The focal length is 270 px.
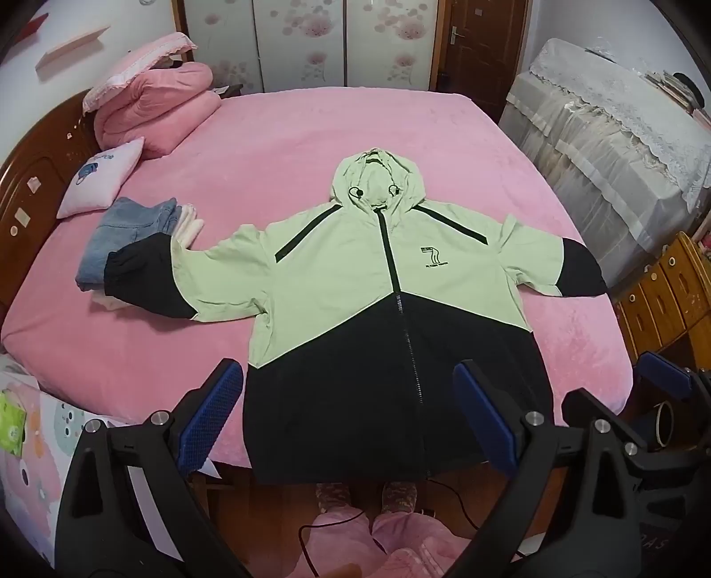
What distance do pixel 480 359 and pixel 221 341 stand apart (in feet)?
1.991

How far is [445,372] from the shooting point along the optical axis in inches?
22.04

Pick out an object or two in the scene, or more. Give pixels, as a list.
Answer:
- headboard (40,178)
- cable (301,540)
- folded pink quilt (156,111)
- pink bed (311,134)
- patterned sheet (31,423)

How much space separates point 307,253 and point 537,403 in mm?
690

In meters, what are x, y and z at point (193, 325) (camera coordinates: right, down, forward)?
(-0.412, 0.087, 0.622)

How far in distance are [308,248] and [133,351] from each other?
1.922 ft

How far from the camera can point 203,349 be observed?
58.7 cm

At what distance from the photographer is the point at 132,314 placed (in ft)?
2.075

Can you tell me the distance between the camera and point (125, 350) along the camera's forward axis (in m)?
0.569

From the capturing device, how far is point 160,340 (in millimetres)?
594

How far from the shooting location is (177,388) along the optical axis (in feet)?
1.738

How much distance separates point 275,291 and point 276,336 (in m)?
0.123

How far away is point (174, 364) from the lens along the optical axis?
1.846 feet

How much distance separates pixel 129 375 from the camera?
0.531 m

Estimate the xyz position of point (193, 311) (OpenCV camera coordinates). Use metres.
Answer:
(-0.411, 0.051, 0.625)
